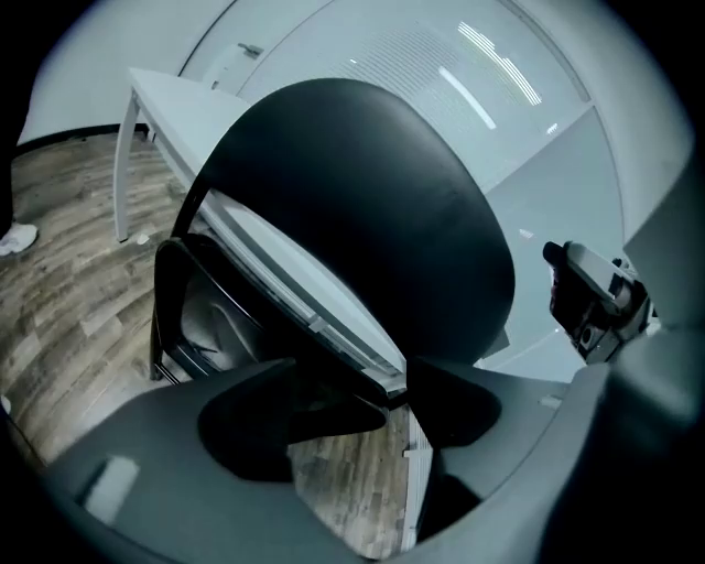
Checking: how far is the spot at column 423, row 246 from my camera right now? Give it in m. 0.156
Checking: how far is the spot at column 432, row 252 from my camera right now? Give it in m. 0.158
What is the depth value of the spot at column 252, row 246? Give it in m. 0.185
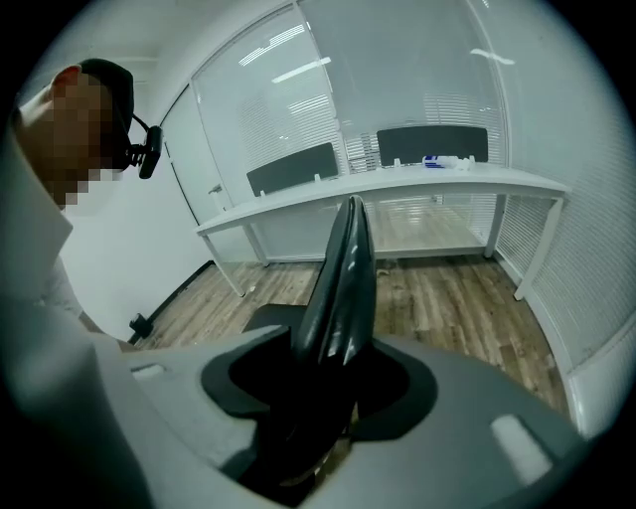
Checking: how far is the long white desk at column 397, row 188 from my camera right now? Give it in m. 0.461
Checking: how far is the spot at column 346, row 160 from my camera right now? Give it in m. 0.939
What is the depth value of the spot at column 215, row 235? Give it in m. 1.859
